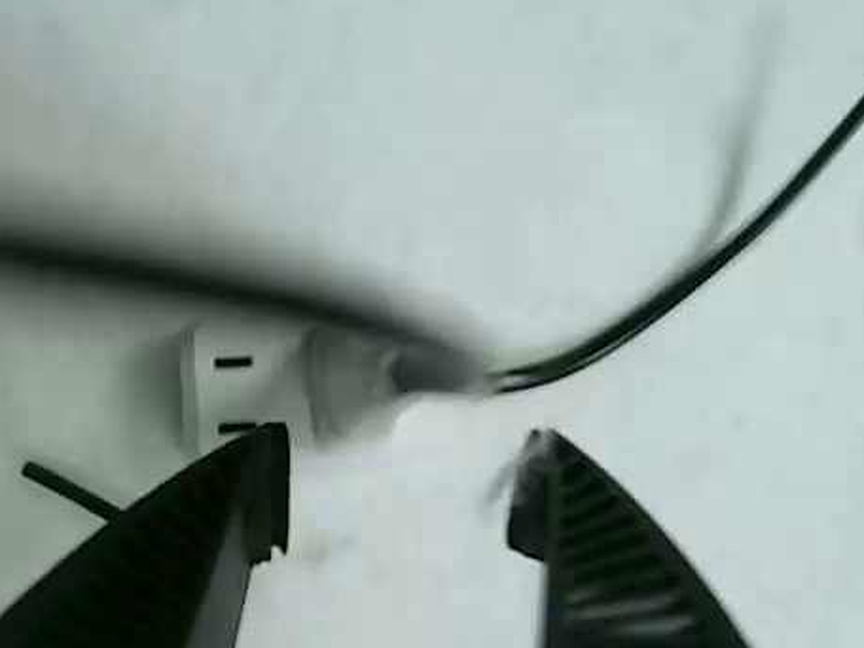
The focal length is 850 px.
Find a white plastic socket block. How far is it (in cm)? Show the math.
Location: (245, 370)
Edges: (183, 391), (308, 383)
Apparent size = √((308 − 183)² + (391 − 383)²) = 125 px
Physical size ≈ 2.4 cm
Depth = focal length × physical size ÷ apparent size = 850 × 2.4 ÷ 125 = 16.3 cm
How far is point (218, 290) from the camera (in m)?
0.177
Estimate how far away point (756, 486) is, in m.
0.192
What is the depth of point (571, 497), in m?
0.112
